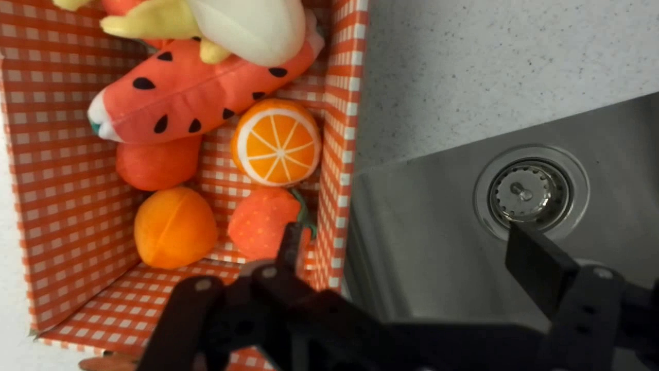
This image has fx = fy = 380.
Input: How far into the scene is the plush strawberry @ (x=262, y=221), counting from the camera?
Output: 233 mm or so.
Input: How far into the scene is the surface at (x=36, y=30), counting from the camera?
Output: 199 mm or so.
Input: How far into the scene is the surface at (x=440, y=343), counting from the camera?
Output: 88 mm or so.
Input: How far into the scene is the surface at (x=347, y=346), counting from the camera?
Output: 80 mm or so.
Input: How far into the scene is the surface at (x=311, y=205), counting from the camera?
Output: 261 mm or so.
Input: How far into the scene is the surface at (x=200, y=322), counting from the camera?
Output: 93 mm or so.
